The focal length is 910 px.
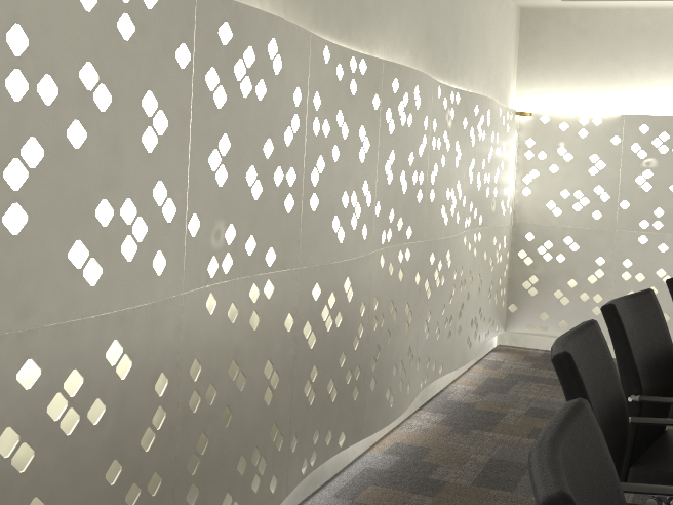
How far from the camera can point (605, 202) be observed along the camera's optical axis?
200 inches

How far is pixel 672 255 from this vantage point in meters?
4.97

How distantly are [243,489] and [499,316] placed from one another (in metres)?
3.13

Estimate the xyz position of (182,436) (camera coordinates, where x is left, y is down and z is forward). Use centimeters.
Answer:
(34, 41, 205)

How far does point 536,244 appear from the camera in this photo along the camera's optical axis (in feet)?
17.2

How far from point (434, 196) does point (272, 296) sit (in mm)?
1444

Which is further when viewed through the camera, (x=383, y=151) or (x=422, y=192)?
(x=422, y=192)

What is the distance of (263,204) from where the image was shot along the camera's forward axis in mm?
2327

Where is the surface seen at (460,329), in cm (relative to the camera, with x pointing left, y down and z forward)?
(-62, 39, 458)

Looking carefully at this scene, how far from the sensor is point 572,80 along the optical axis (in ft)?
17.1

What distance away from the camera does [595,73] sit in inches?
204

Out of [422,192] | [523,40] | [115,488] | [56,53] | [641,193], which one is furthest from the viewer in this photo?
[523,40]

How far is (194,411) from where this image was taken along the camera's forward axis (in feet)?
7.25

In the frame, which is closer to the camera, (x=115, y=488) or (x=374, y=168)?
(x=115, y=488)

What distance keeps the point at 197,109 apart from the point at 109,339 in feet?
1.78

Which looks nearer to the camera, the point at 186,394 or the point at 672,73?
the point at 186,394

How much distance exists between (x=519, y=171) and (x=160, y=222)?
145 inches

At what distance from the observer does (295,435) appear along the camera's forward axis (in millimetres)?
2641

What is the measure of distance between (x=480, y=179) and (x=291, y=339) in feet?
7.22

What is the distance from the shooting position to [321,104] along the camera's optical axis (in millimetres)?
2600

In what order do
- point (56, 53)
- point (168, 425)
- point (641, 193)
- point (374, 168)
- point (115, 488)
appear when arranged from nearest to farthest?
1. point (56, 53)
2. point (115, 488)
3. point (168, 425)
4. point (374, 168)
5. point (641, 193)

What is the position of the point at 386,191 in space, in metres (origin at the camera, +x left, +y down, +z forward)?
(-0.18, -0.21, 3.18)

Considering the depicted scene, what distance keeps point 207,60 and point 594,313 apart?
12.1ft
